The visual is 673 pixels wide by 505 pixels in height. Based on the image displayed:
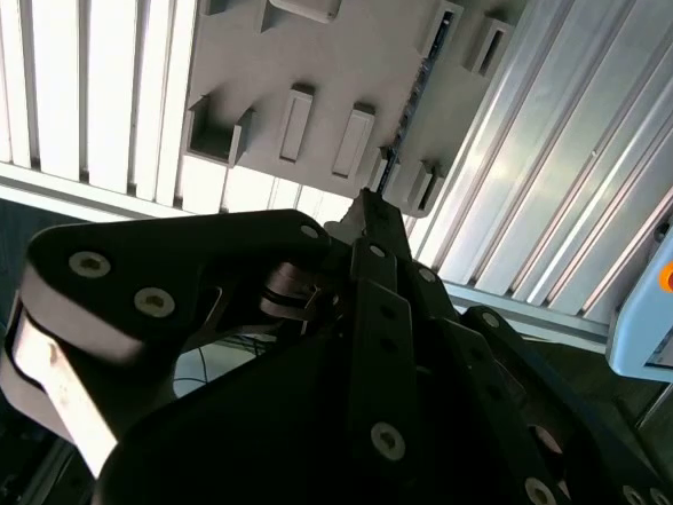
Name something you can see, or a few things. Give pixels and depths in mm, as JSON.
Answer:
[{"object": "ram", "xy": [420, 83], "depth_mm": 318}]

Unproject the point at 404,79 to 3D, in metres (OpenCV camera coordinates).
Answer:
(0.049, -0.124, 0.325)

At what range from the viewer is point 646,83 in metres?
0.326

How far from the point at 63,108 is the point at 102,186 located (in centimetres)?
6.7

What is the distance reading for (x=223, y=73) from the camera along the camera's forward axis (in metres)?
0.329

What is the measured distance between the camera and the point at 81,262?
0.078m

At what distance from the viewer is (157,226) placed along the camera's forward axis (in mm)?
93

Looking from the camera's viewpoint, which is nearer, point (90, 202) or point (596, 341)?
point (90, 202)

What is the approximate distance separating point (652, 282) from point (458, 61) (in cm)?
24.9

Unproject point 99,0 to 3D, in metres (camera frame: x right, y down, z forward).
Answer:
(-0.163, -0.174, 0.311)

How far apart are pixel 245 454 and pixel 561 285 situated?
42.8 cm

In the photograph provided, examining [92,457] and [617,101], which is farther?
[617,101]

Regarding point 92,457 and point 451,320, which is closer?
point 92,457

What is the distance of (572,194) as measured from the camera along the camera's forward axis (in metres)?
0.375

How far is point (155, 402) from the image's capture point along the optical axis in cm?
7.3

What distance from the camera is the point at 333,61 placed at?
320 millimetres

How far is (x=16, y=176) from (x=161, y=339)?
0.406 metres

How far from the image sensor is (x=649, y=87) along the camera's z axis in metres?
0.327
